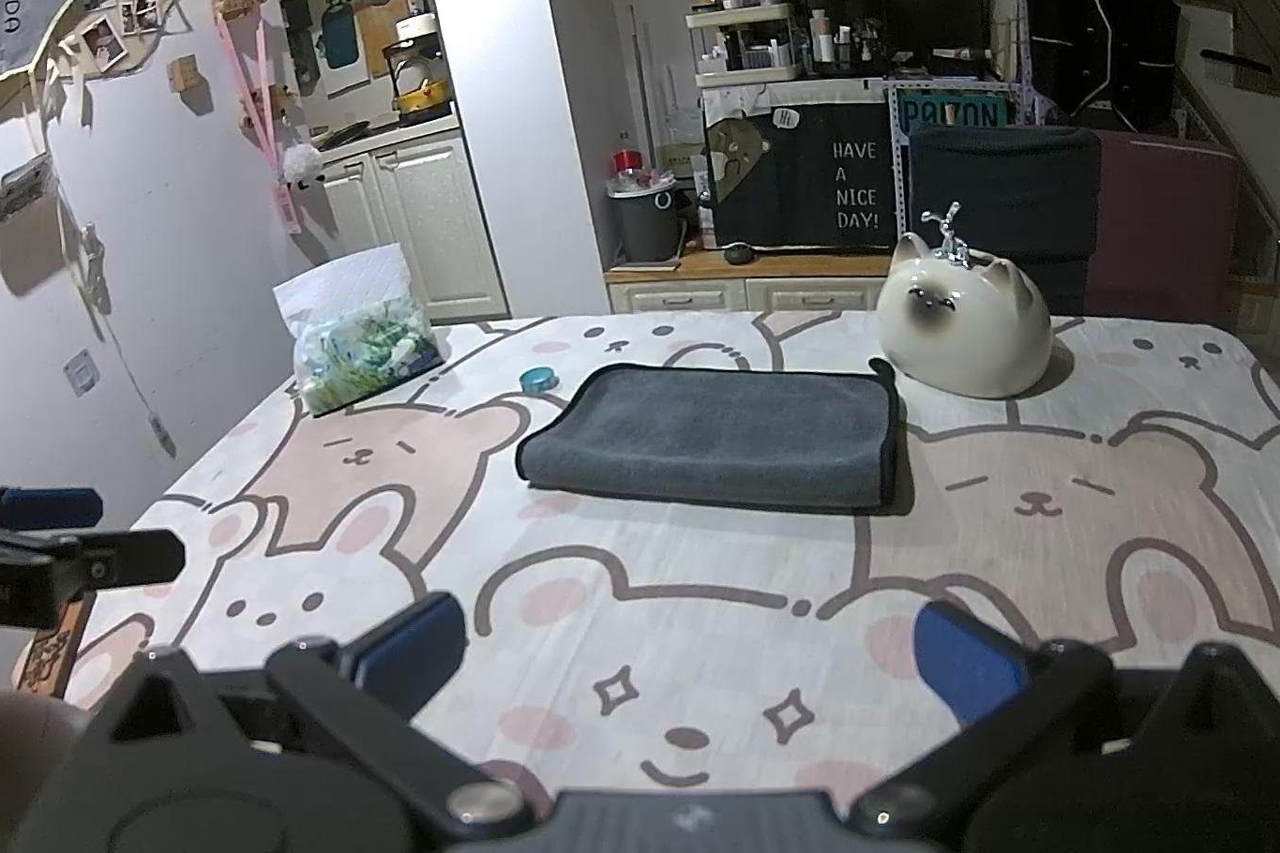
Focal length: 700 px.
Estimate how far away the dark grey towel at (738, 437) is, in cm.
56.8
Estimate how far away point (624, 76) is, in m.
2.414
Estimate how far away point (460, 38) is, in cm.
201.8
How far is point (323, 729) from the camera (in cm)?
6.7
